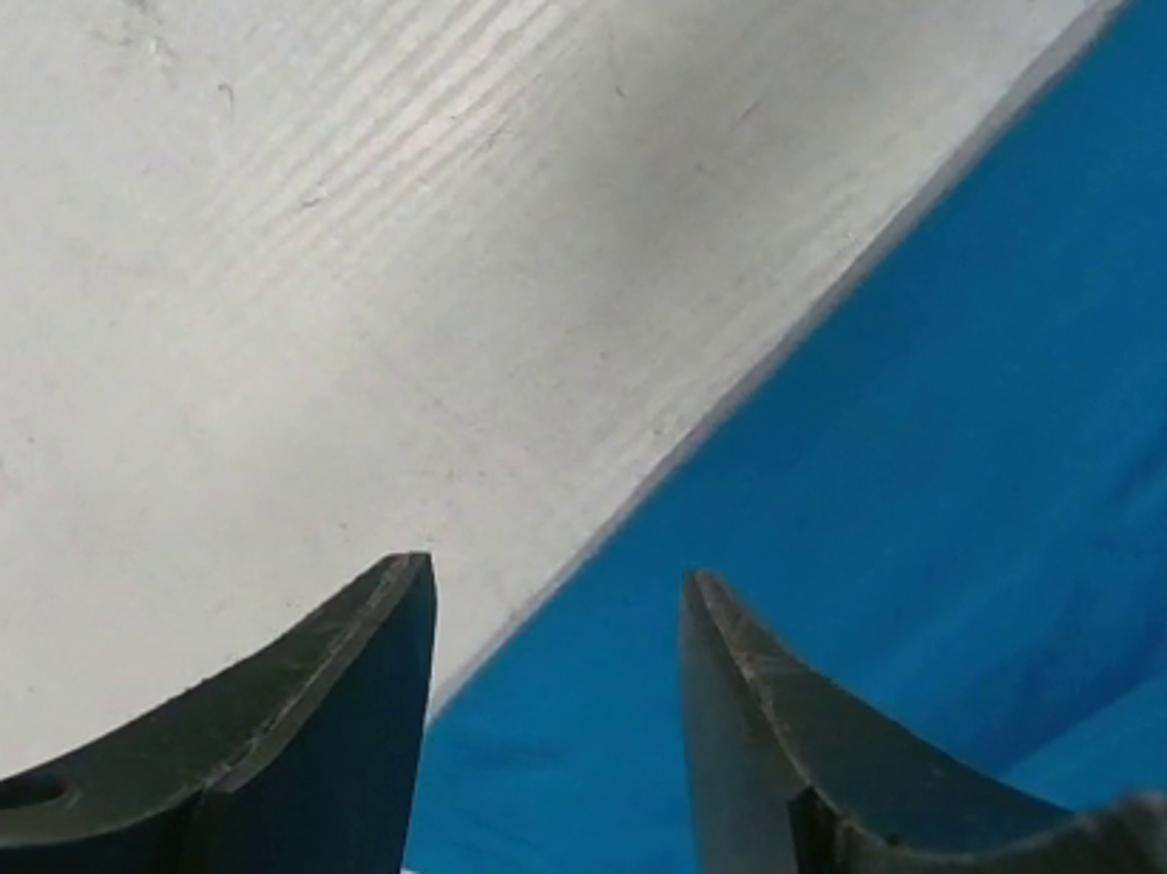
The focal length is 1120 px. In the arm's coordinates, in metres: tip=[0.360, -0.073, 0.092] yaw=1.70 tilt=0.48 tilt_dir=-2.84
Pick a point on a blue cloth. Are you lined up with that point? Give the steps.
Blue cloth: pixel (1120, 489)
Spot straight below the gripper: (604, 388)
Error right in the picture ≈ 0.102 m
Error up in the picture ≈ -0.016 m
Picture right, in the arm's axes = (cos(yaw), sin(yaw)) = (cos(1.70), sin(1.70)) = (-0.129, 0.992)
Picture up, in the arm's axes = (-sin(yaw), cos(yaw)) = (-0.992, -0.129)
Move = error right × picture right + error up × picture up = 0.102 × (-0.129, 0.992) + (-0.016) × (-0.992, -0.129) = (0.003, 0.103) m
Goal = tip + move = (0.360, -0.073) + (0.003, 0.103) = (0.363, 0.030) m
Distance to move = √(0.003² + 0.103²) = 0.103 m
Lined up (within 0.02 m)? 0.103 ≥ 0.02, so no
